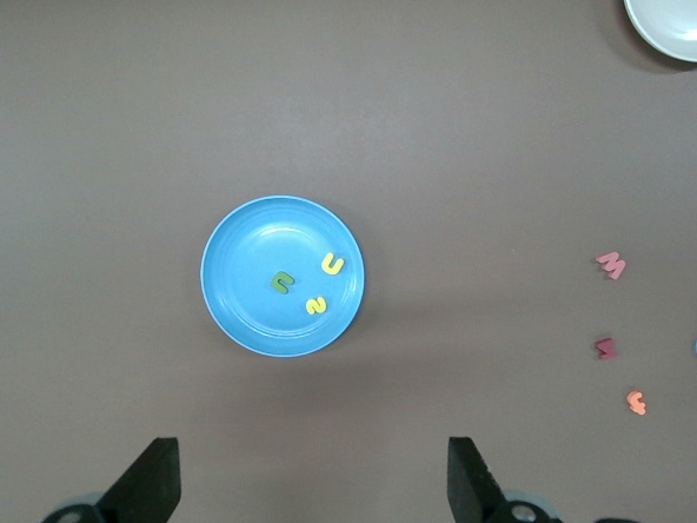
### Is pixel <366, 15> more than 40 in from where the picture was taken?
No.

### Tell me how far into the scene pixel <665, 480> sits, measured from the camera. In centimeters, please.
60.7 cm.

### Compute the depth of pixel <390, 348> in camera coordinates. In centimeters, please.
58.5 cm.

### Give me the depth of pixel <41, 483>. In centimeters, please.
60.2 cm.

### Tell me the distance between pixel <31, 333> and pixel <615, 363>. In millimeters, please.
760 mm.

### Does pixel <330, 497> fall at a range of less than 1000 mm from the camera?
Yes.

